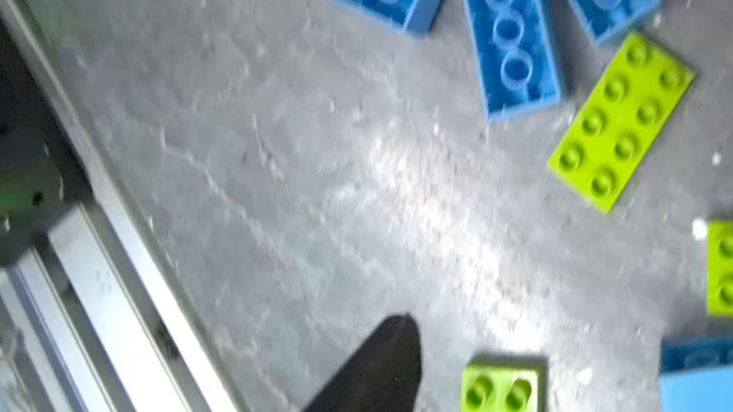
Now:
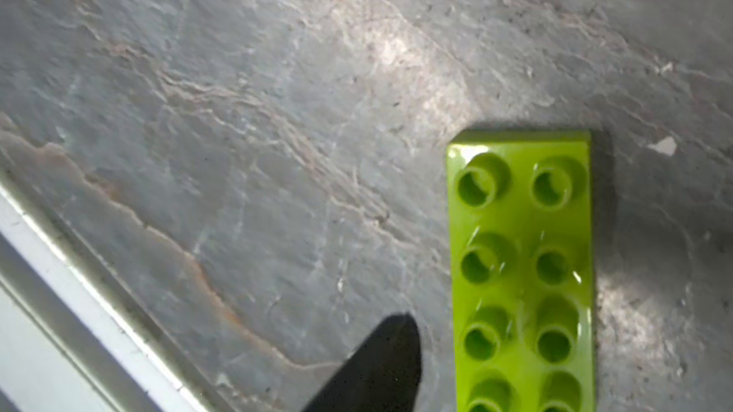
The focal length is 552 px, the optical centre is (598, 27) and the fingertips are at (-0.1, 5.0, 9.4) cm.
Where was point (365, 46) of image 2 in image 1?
[424, 303]
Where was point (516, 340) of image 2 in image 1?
out of view
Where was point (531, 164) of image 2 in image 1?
[506, 384]
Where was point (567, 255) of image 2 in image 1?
out of view
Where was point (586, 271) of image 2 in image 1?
out of view
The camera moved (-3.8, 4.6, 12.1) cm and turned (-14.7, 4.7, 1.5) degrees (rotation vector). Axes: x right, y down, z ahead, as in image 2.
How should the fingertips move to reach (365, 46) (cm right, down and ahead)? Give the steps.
Same point in image 1: (424, 303)
Lens distortion: small, but non-square pixels can throw off triangulation
Estimated depth: about 13.0 cm
Right of the camera = (x - centre x) * depth / focal length = (365 - 598) * 13.0 / 552 = -5.5 cm
Down from the camera = (y - centre y) * depth / focal length = (46 - 27) * 13.0 / 552 = 0.4 cm
From the fingertips = (right, down, depth) - fingertips = (-5.5, 0.4, 13.0) - (-0.1, 5.0, 9.4) = (-5.4, -4.6, 3.6) cm
Is that point where the fingertips would close? no
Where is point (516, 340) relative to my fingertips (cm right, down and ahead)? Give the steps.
Same point in image 1: out of view, so can't triangulate
Estimated depth: about 12.3 cm
Right of the camera: about -1.8 cm
Down from the camera: about 6.5 cm
From the fingertips = (right, down, depth) - fingertips = (-1.8, 6.5, 12.3) - (-0.1, 5.0, 9.4) = (-1.7, 1.5, 2.9) cm
Is that point where the fingertips would close? no
